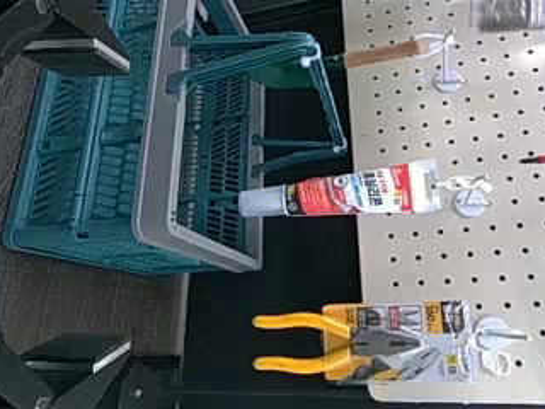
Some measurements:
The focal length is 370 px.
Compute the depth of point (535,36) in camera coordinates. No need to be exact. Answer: 46 cm
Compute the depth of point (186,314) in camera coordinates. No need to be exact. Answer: 58 cm
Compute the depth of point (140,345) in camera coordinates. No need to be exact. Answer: 48 cm
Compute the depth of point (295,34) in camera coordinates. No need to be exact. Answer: 30 cm
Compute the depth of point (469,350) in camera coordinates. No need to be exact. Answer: 32 cm
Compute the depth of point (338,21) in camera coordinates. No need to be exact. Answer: 63 cm
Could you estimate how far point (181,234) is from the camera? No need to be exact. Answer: 29 cm
